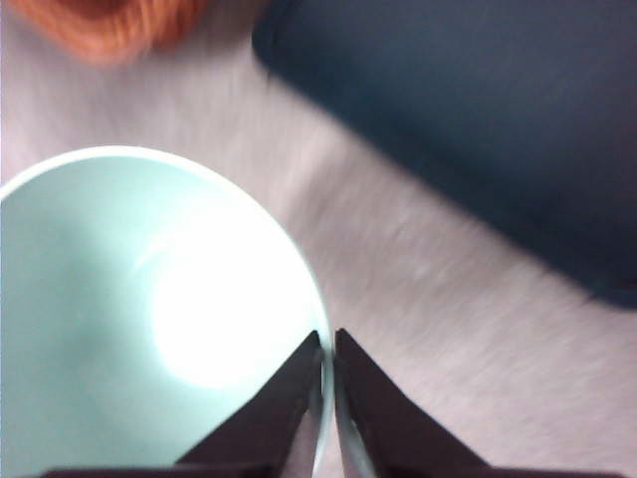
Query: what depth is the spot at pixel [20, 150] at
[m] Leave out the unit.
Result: 0.294
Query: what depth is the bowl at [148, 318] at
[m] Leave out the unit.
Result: 0.159
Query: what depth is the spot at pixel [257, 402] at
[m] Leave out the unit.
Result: 0.084
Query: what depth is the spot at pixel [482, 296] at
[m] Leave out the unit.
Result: 0.241
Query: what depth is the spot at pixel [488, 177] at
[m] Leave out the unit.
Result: 0.241
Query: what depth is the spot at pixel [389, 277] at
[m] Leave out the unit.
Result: 0.250
